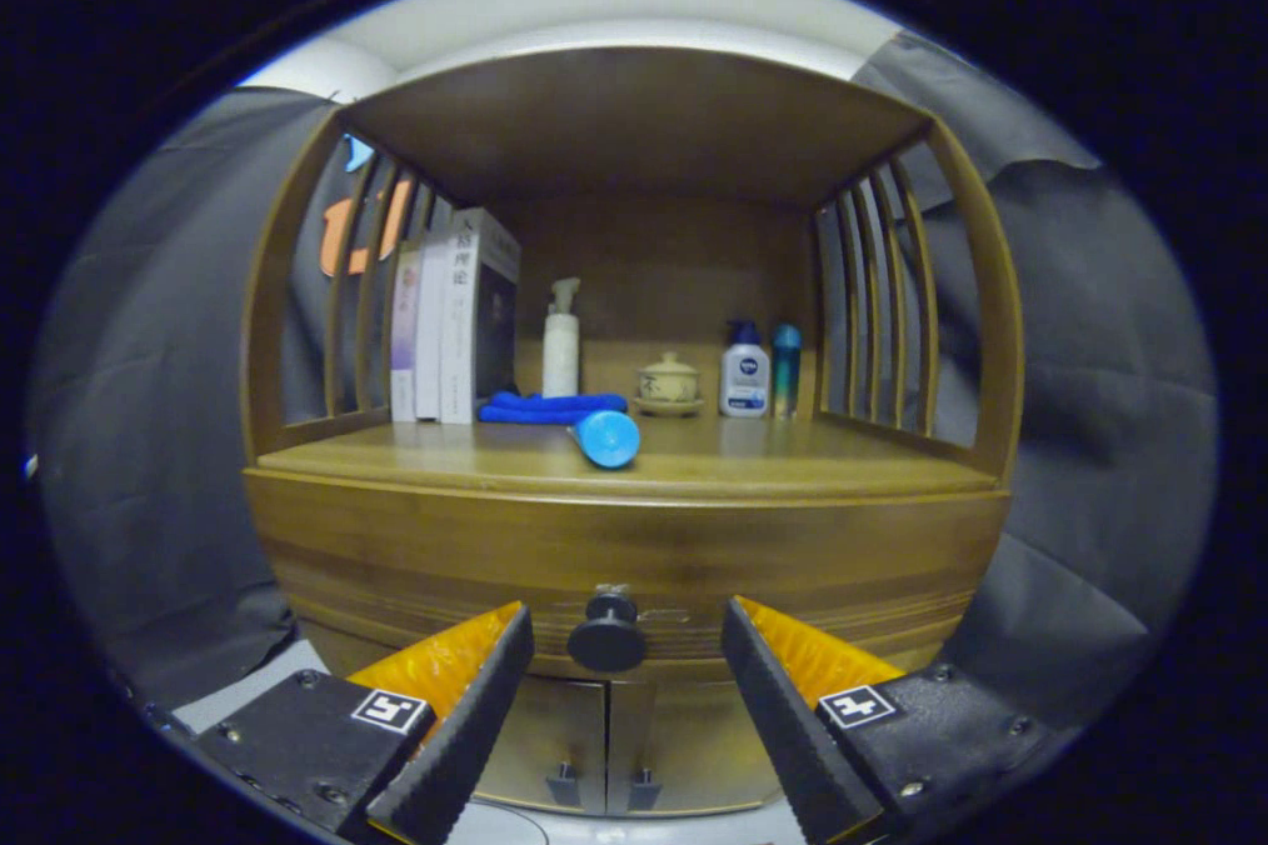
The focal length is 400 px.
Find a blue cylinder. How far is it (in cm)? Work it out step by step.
Position in the image: (607, 438)
Edges: (575, 440), (639, 440)
Size in pixels = 639 - 575 = 64 px
Actual size ≈ 3.4 cm
Depth = focal length · actual size / size in pixels = 400 · 3.4 / 64 = 21.2 cm
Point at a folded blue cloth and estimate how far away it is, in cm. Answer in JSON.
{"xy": [548, 406], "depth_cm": 39.0}
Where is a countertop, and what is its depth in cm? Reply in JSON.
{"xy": [767, 469], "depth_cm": 22.3}
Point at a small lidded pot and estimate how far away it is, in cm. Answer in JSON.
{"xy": [669, 385], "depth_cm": 44.9}
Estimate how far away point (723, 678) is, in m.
0.201
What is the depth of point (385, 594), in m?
0.199
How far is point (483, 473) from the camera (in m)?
0.202
